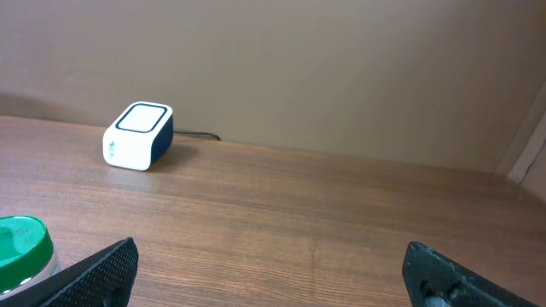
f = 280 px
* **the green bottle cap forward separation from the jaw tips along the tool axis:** 9.5cm
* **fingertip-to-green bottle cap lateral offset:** left 19.3cm
